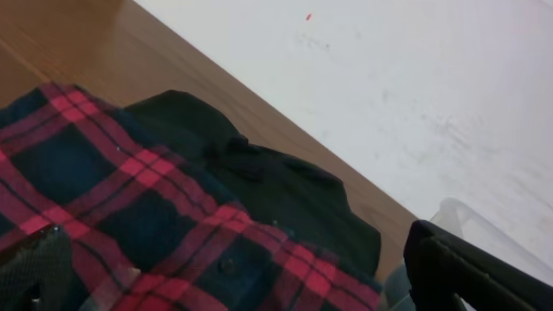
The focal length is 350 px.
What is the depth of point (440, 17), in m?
0.51
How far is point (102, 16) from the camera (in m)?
0.58
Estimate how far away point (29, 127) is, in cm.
26.2
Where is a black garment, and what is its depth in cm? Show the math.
Position in the image: (292, 196)
Edge pixels: (132, 106), (380, 246)
Size in the image = √((380 − 132)² + (246 − 106)²) = 285 px
Real size ≈ 32.4 cm
Depth = focal length × real size / size in the image = 350 × 32.4 / 285 = 39.8 cm
